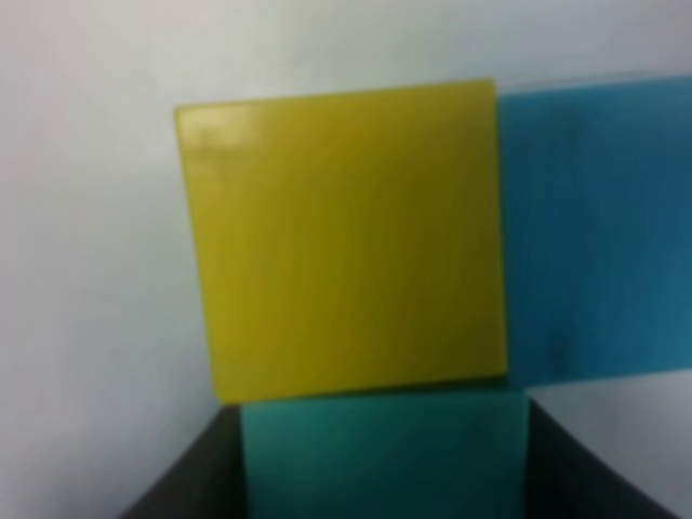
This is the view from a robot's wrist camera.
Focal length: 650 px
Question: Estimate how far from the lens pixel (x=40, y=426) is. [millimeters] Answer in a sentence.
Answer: I'd say 138 mm.

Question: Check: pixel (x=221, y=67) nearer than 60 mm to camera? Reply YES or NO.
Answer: NO

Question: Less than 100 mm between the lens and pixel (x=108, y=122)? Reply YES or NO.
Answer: NO

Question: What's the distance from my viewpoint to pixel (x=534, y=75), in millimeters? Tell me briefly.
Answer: 138 mm, roughly.

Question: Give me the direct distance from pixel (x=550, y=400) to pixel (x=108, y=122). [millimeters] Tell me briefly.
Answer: Straight line: 107 mm.

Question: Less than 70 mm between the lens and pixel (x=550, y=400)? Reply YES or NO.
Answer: NO

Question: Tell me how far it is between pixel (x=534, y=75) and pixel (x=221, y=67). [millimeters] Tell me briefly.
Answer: Straight line: 65 mm.

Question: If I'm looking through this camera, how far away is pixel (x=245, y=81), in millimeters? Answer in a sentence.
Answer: The camera is 132 mm from pixel (x=245, y=81).

